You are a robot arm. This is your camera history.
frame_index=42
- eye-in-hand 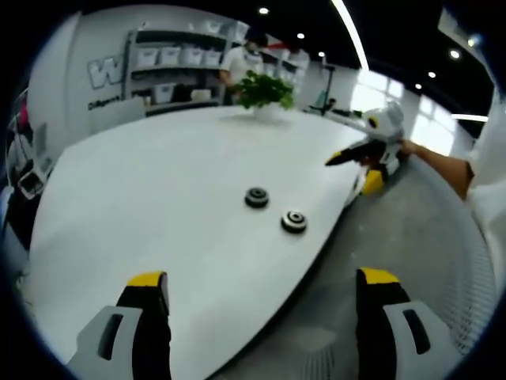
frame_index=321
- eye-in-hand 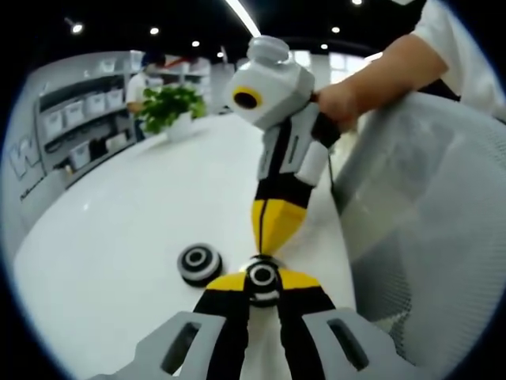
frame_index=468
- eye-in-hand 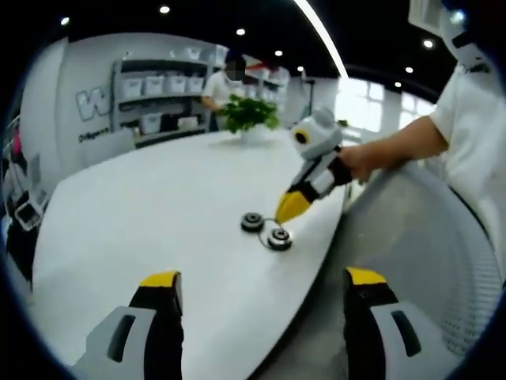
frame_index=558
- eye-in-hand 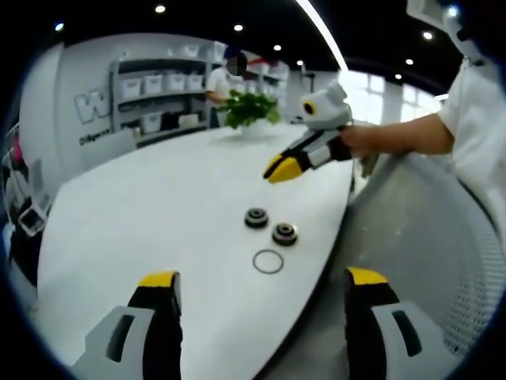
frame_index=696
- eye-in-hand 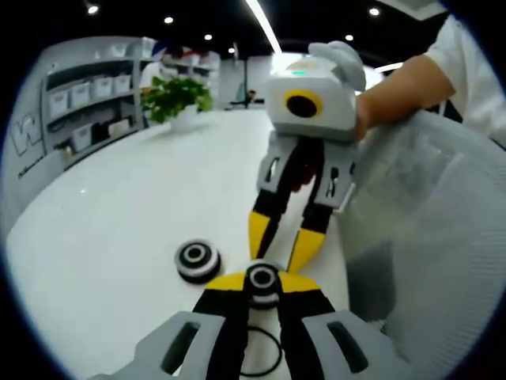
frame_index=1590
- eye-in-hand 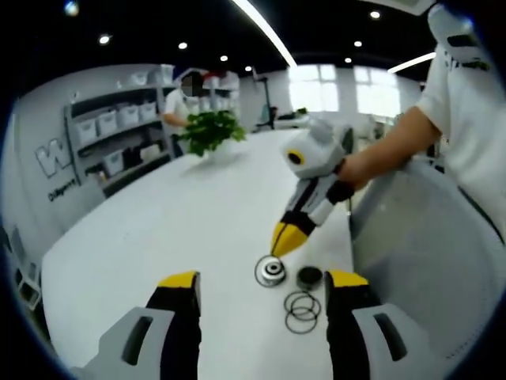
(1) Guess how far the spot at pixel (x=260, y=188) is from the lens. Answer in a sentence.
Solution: Relative to the camera, the spot at pixel (x=260, y=188) sits at a depth of 22 in.
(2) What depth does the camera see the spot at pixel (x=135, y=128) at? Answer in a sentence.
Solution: From the lens, the spot at pixel (x=135, y=128) is about 80 in away.
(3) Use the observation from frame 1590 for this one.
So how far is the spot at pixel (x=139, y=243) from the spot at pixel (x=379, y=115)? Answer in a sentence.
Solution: The direct distance between the spot at pixel (x=139, y=243) and the spot at pixel (x=379, y=115) works out to 217 in.
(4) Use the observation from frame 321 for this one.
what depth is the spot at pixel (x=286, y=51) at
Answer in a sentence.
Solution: The z-distance from the camera to the spot at pixel (x=286, y=51) is 4 in.
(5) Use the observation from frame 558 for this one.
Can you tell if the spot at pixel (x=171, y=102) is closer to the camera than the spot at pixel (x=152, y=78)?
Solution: Nope
